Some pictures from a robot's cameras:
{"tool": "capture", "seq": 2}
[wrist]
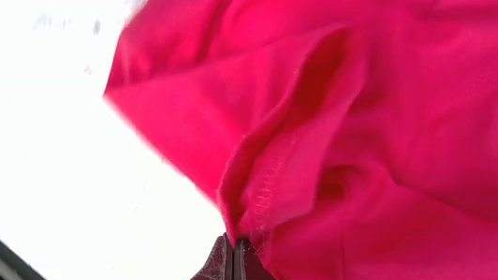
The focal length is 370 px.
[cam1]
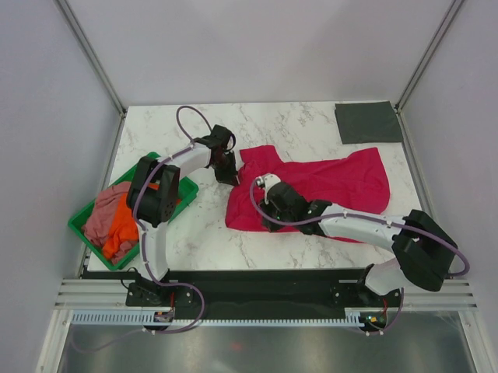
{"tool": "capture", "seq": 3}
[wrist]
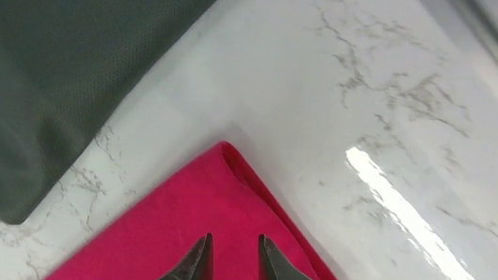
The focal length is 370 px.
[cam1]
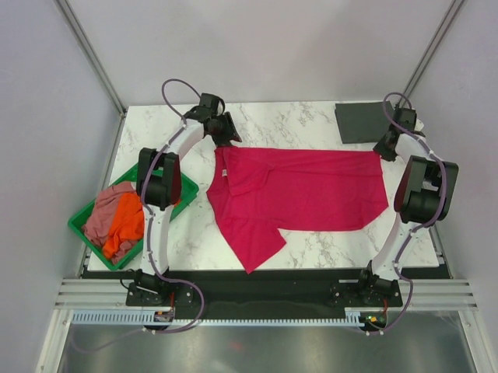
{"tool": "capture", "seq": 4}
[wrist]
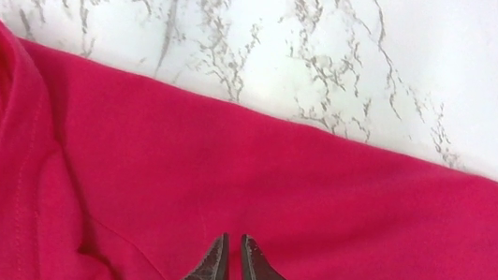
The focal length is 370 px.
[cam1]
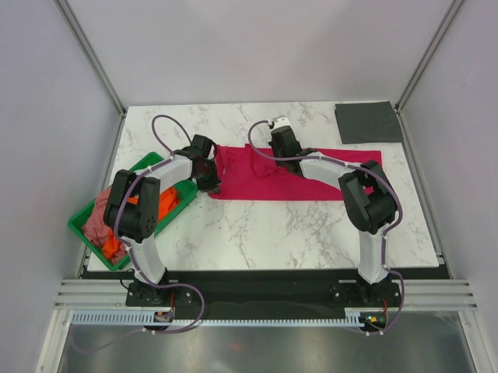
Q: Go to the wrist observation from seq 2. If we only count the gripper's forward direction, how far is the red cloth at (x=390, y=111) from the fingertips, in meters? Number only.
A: 0.068
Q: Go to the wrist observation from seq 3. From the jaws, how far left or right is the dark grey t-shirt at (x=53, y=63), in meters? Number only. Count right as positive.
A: -0.082
